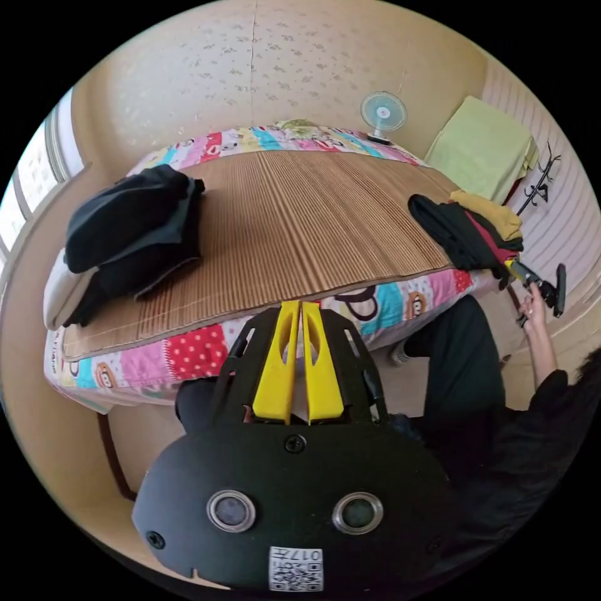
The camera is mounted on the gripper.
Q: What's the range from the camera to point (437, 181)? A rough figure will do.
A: 28 inches
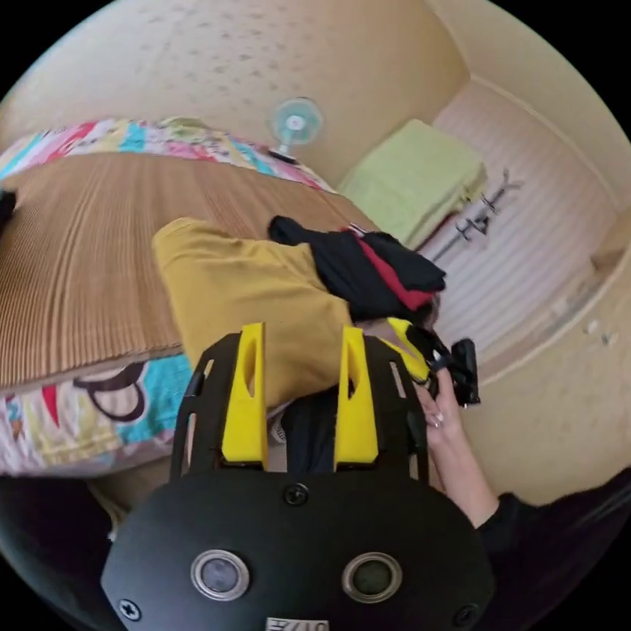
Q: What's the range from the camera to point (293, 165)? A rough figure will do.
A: 47 inches
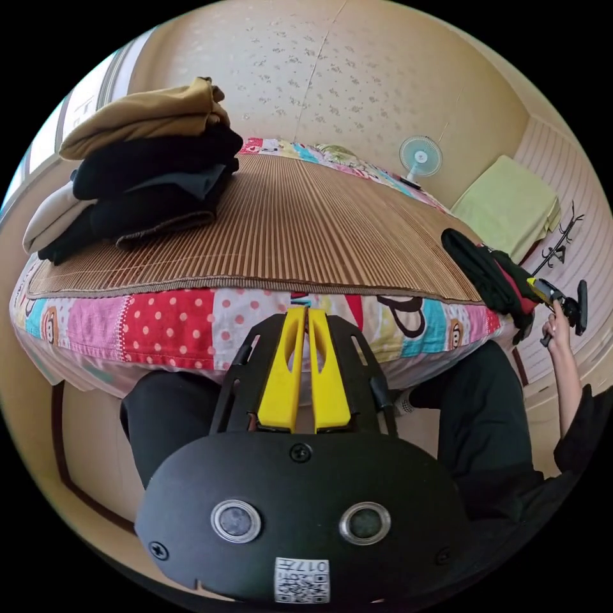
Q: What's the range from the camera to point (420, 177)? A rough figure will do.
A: 43 inches
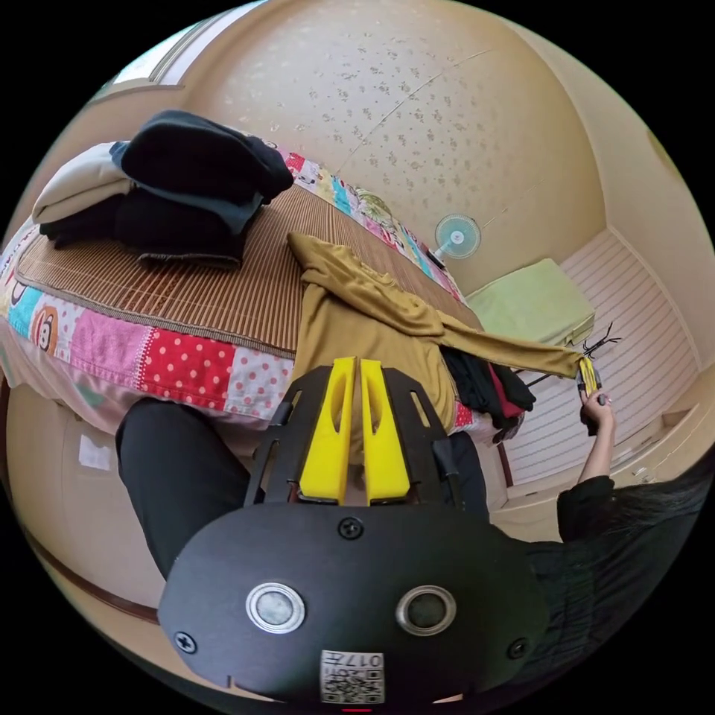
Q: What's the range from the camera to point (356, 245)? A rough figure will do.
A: 26 inches
